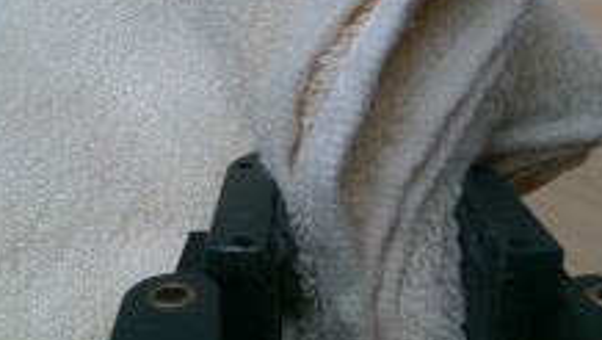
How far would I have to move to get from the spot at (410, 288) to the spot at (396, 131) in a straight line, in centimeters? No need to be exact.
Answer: ~2 cm
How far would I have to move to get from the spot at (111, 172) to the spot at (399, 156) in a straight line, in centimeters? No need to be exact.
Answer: ~6 cm
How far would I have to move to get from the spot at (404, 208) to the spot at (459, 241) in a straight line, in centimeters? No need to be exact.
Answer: ~1 cm
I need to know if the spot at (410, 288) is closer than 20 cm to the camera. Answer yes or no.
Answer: Yes
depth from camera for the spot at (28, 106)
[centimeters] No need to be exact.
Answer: ~13 cm
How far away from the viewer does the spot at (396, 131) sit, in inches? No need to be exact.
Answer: ~3 in
